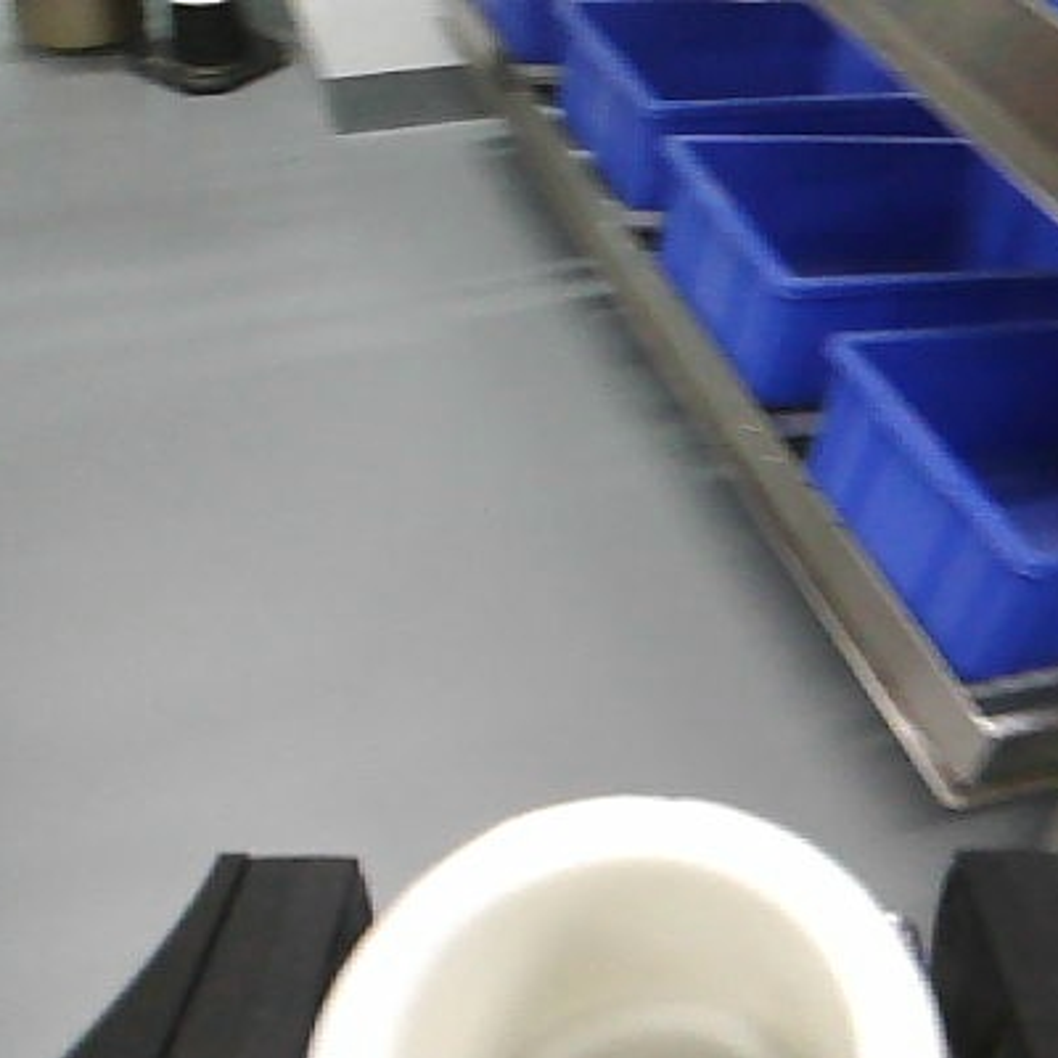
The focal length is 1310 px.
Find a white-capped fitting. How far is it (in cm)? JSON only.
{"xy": [609, 945], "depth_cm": 11.7}
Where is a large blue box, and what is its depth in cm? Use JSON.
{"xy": [1027, 474], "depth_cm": 143.0}
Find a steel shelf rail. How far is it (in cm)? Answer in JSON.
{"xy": [1003, 739], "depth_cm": 118.7}
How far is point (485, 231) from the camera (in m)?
2.338
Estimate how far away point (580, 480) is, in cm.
188.4
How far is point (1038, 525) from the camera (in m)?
1.365
